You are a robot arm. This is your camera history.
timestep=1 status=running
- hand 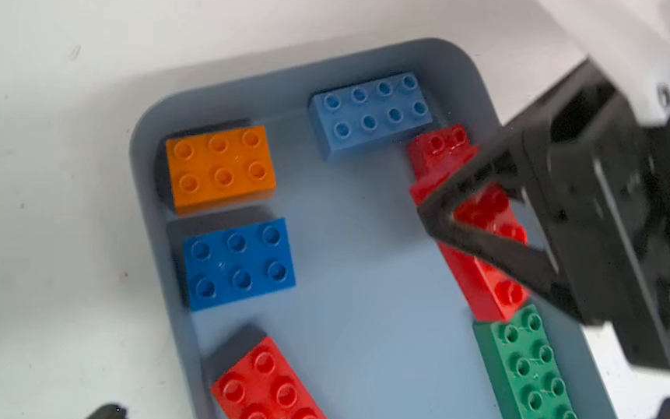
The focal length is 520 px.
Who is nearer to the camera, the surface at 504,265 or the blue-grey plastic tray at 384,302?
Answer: the surface at 504,265
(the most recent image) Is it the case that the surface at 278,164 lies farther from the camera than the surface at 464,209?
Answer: yes
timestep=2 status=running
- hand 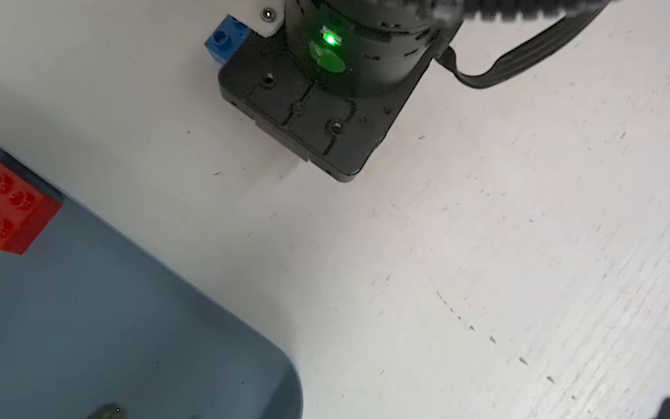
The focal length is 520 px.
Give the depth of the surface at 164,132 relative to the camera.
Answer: about 0.321 m
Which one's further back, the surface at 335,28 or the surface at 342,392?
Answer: the surface at 342,392
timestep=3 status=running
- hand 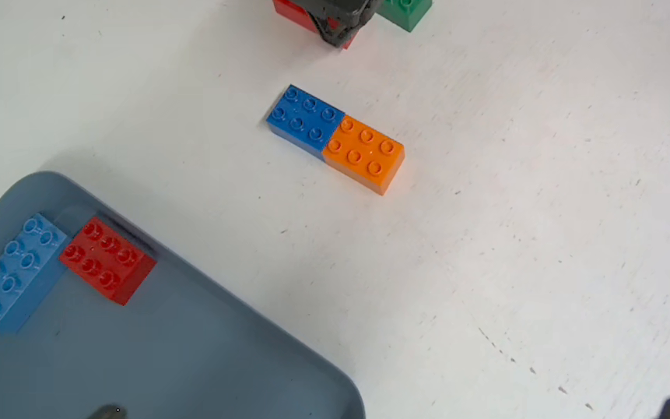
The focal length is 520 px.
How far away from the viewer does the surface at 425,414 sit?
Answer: about 0.320 m
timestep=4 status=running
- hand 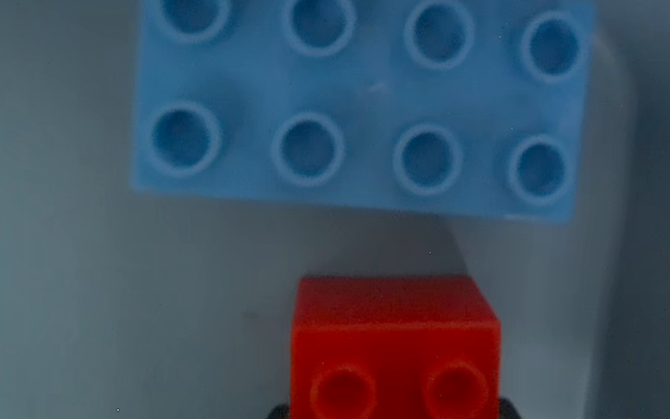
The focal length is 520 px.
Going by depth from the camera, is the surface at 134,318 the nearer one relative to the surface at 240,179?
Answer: no
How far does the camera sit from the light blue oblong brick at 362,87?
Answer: about 0.071 m
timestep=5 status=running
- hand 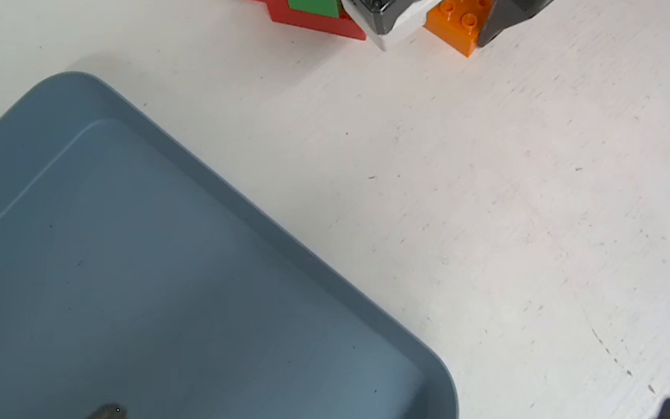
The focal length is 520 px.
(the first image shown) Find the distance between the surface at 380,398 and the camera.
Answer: about 0.283 m
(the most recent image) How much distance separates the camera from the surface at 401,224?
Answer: about 0.296 m
